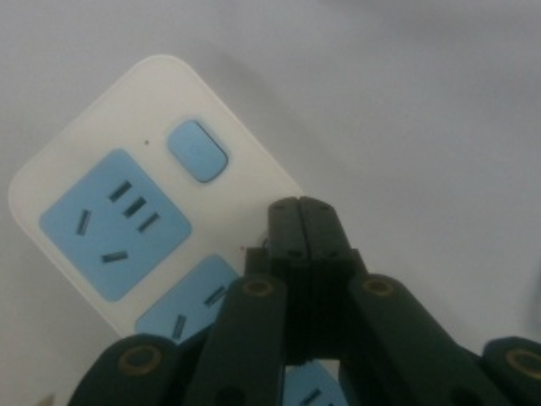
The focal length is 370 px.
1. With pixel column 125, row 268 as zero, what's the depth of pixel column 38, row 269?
0.029m
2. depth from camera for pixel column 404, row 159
0.141m
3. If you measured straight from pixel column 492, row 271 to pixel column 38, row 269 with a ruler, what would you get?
0.174m
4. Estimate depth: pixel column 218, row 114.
0.109m
